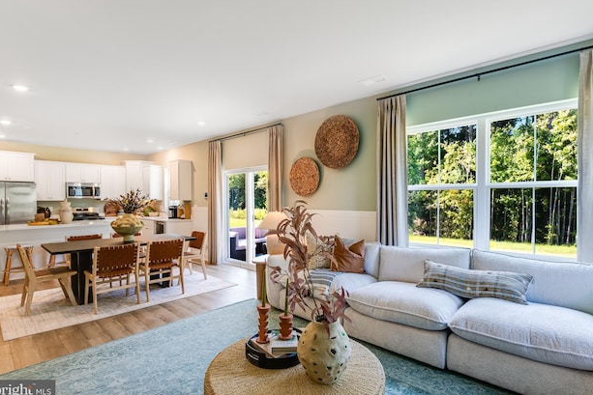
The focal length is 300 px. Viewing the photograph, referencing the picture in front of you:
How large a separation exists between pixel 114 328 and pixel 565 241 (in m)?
4.70

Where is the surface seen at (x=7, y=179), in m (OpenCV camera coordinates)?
(-6.51, -0.42, 6.83)

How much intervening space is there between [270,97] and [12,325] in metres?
4.01

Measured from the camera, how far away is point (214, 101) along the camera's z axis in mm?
4340

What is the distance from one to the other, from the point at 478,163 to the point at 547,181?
640 millimetres

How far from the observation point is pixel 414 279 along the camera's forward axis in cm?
318

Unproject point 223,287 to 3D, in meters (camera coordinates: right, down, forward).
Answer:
(-1.15, 1.43, 4.82)

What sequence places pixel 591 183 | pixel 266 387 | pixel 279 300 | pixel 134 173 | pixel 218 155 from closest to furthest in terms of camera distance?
pixel 266 387
pixel 591 183
pixel 279 300
pixel 218 155
pixel 134 173

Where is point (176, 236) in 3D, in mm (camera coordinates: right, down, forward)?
(-2119, 681, 5351)

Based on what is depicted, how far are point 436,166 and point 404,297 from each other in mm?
1888

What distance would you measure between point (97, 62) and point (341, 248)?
3.25m

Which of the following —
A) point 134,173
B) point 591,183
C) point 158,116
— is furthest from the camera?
point 134,173

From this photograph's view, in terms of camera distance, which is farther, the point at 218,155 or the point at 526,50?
the point at 218,155

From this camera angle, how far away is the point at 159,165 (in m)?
8.65

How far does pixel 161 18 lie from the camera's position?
231 cm

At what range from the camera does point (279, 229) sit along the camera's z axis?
1.54 meters

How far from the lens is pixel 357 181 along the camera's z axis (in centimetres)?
432

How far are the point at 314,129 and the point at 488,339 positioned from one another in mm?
3579

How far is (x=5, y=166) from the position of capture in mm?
6800

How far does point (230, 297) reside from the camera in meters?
4.30

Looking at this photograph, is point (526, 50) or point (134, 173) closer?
point (526, 50)

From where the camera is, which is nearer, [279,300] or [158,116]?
[279,300]

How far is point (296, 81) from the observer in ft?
11.9
